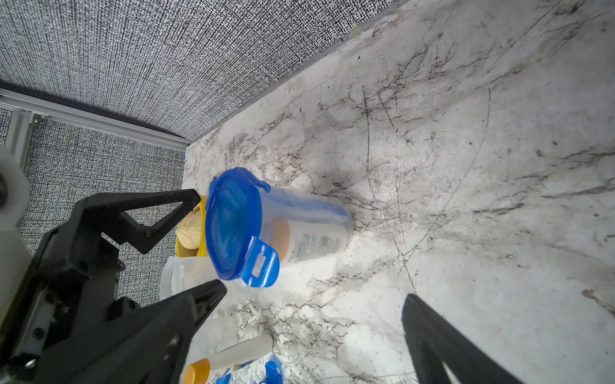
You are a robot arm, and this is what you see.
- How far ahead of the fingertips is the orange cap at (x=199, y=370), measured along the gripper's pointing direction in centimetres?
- ~7.6 centimeters
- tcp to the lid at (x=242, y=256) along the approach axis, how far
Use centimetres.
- ~5.5 centimeters
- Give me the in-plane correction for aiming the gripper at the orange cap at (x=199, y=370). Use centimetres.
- 12.2 centimeters left, 21.3 centimeters down
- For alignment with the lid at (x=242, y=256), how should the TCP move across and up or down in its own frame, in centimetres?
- 4.3 centimeters left, 2.4 centimeters down
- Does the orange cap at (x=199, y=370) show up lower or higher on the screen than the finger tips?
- lower
